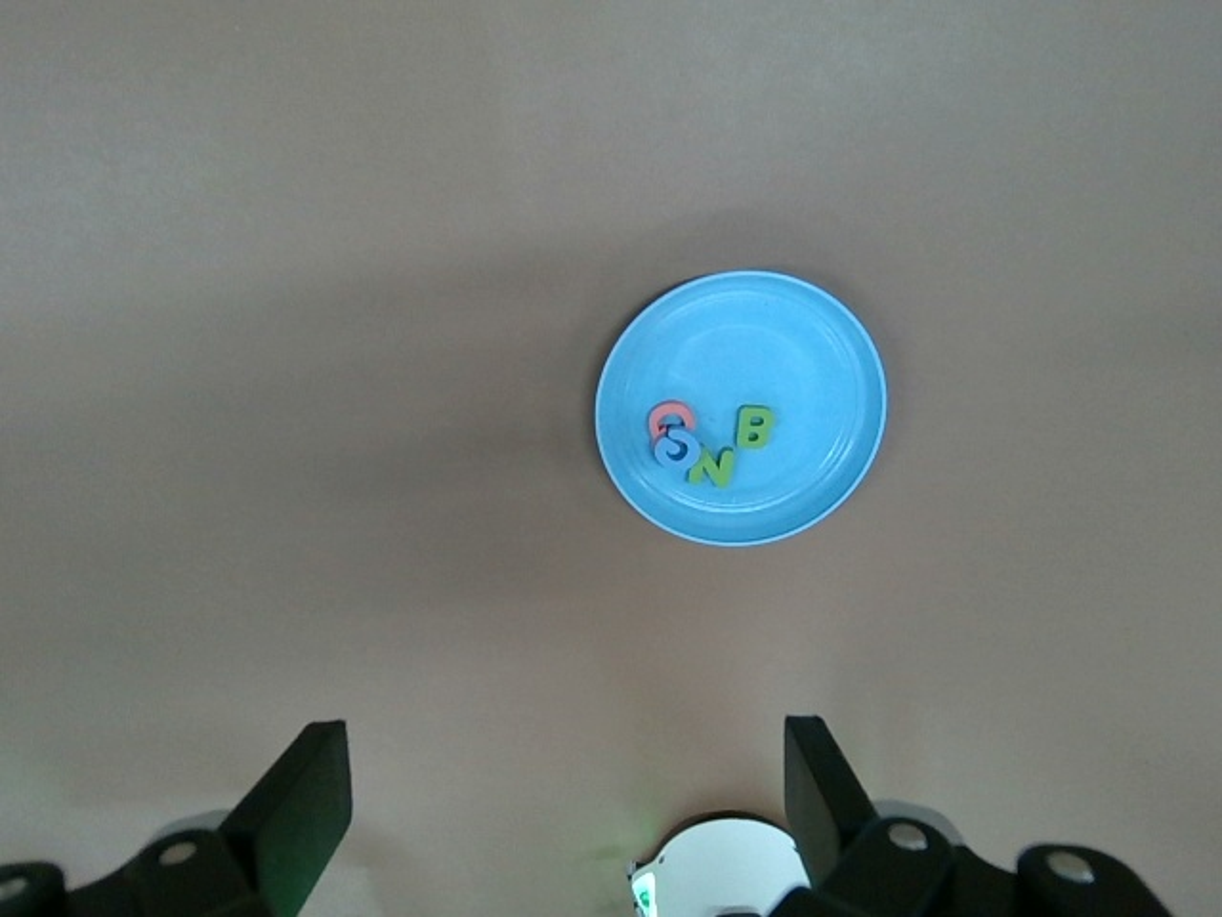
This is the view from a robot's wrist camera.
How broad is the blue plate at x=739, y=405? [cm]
19.6 centimetres
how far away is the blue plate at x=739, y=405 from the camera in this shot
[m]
0.522 metres
